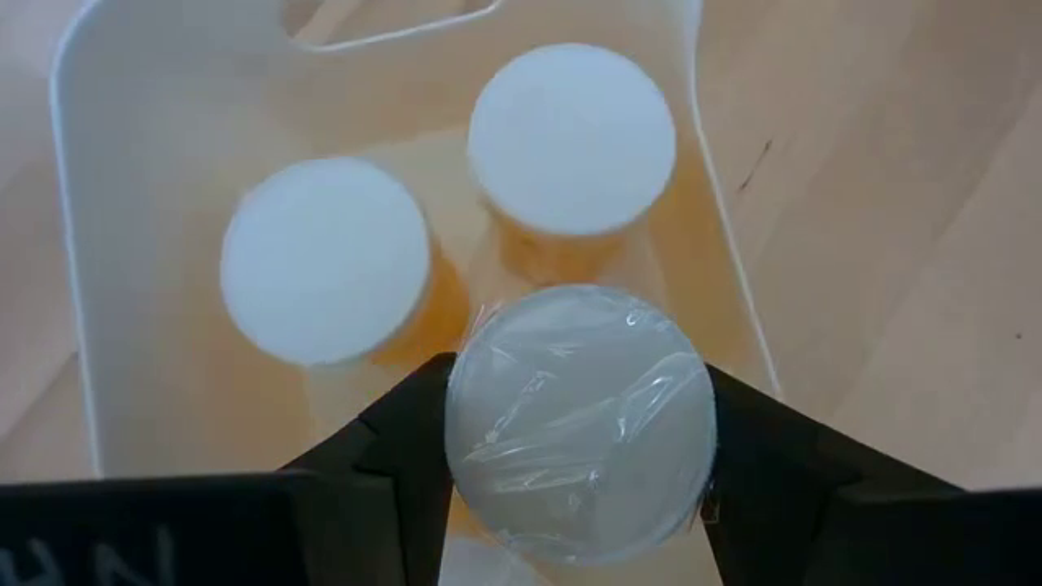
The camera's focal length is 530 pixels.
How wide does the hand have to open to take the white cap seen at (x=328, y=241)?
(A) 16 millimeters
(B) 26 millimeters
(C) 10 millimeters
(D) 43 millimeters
D
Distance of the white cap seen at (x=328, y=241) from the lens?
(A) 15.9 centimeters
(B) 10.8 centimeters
B
